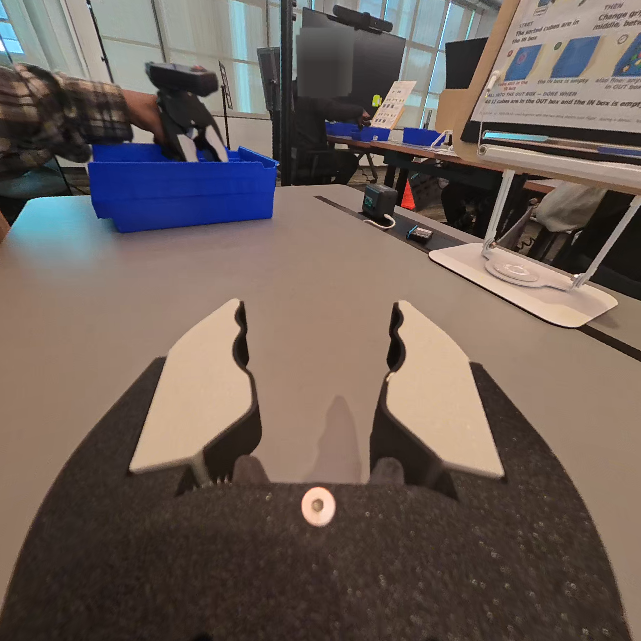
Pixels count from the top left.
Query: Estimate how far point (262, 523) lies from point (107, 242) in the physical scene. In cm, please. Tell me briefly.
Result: Just about 50 cm.
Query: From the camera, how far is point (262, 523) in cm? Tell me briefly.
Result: I'd say 5 cm.
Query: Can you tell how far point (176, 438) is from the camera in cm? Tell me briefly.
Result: Roughly 6 cm.
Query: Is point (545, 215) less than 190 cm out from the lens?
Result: Yes.
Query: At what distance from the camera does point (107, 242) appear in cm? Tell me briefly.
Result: Estimated at 41 cm.
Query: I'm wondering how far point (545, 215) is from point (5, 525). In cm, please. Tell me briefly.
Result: 148 cm
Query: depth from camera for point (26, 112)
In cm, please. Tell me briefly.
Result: Estimated at 37 cm.
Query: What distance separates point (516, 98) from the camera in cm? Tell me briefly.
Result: 33 cm or so.
